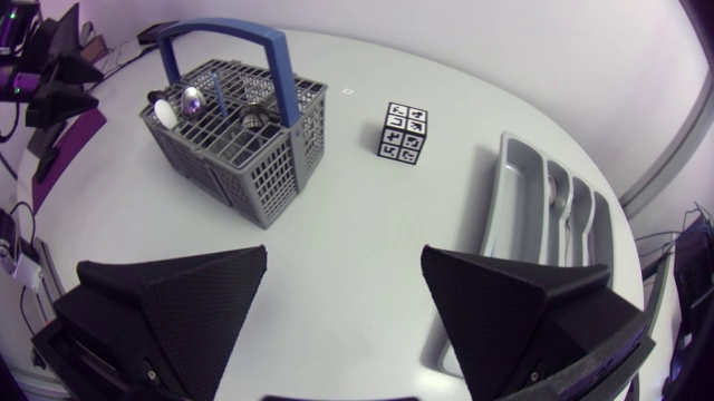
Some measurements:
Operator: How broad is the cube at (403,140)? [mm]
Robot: ~59 millimetres
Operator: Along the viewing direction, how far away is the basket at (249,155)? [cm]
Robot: ~21.2 centimetres
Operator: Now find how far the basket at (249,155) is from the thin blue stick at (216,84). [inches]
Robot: ~2.8 inches
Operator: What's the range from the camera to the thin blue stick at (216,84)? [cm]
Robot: ~18.6 centimetres
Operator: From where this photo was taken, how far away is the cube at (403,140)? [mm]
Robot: ~338 millimetres
